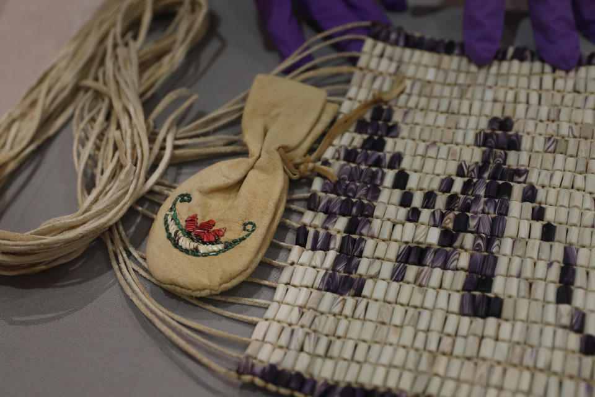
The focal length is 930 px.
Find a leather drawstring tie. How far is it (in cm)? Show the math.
Location: (335, 131)
Edge pixels: (289, 177), (403, 77)
Apparent size = √((403 - 289)² + (177 - 77)²) = 152 px
Real size ≈ 6.8 cm
Depth = focal length · real size / apparent size = 930 · 6.8 / 152 = 41.6 cm
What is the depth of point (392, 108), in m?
0.428
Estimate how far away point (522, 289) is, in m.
0.361
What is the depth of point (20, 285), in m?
0.397
